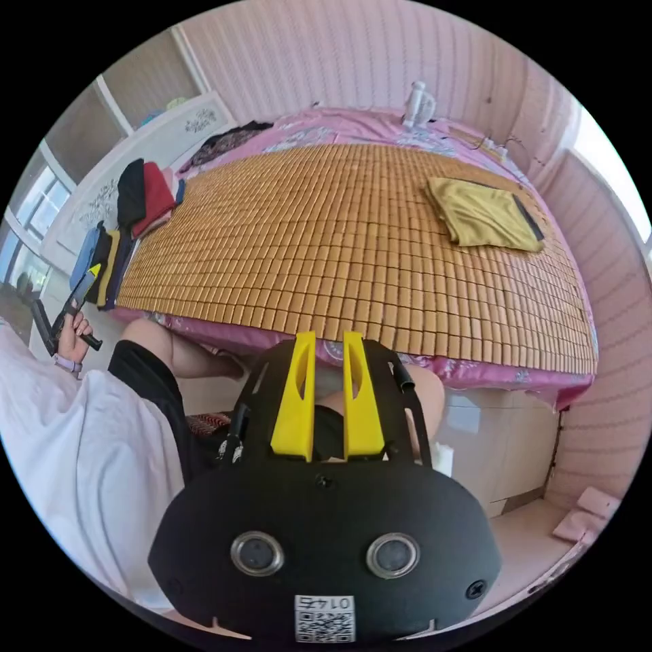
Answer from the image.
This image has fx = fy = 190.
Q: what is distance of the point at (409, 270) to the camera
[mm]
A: ~370 millimeters
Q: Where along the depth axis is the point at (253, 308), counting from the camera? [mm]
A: ~388 millimeters
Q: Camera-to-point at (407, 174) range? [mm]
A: ~482 millimeters
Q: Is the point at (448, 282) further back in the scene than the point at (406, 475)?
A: Yes
